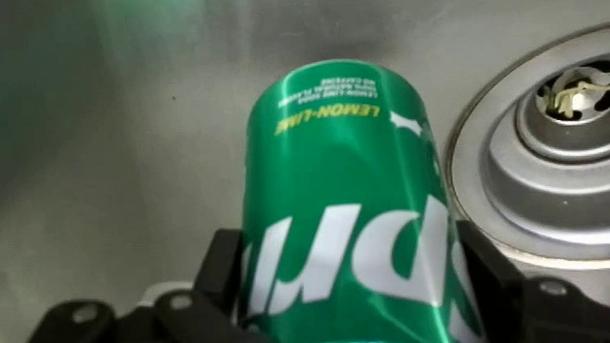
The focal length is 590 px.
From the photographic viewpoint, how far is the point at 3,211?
0.427ft

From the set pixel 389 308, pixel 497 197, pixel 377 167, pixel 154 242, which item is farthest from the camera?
pixel 497 197

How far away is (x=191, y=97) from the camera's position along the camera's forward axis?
0.215 meters

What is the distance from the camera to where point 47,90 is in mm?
146

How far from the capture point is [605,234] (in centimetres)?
27.0

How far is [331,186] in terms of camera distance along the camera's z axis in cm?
14.1

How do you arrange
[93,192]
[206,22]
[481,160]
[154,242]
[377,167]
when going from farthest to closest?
[481,160]
[154,242]
[206,22]
[93,192]
[377,167]

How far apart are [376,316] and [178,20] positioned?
0.123 metres

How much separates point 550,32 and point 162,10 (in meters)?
0.127

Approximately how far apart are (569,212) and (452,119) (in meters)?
0.086

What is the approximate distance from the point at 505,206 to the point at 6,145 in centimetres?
21.3

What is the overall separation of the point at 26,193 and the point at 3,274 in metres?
0.021

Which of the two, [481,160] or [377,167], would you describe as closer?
[377,167]

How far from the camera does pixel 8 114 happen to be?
13.0 centimetres

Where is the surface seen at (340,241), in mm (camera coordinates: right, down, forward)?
(8, 16, 133)

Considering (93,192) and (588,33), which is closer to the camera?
(93,192)

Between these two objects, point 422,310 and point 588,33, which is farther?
point 588,33

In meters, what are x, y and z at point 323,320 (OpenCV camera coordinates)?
(0.004, 0.031, 0.123)

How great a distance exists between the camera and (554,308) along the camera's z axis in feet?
0.389

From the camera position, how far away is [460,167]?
9.74 inches

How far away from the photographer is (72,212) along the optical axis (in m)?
0.162

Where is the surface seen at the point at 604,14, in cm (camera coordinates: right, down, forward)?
(9.3, -4.9, 19.9)

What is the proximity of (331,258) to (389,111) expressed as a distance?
1.84 inches
